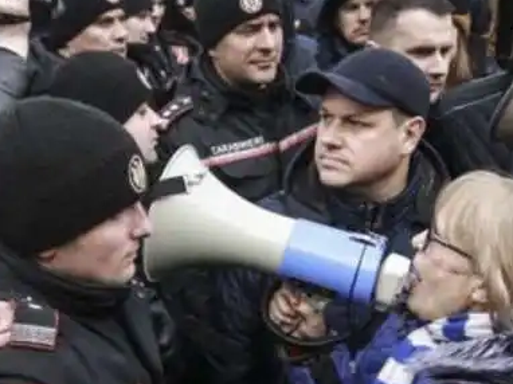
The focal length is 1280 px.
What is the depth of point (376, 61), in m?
2.639
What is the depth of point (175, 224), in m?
2.427
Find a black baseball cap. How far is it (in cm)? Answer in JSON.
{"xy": [374, 81], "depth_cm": 260.7}
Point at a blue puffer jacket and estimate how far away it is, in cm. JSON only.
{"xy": [254, 351], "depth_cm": 268.0}
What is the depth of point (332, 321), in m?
2.499
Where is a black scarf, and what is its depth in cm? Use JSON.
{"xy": [61, 286], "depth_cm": 205.2}
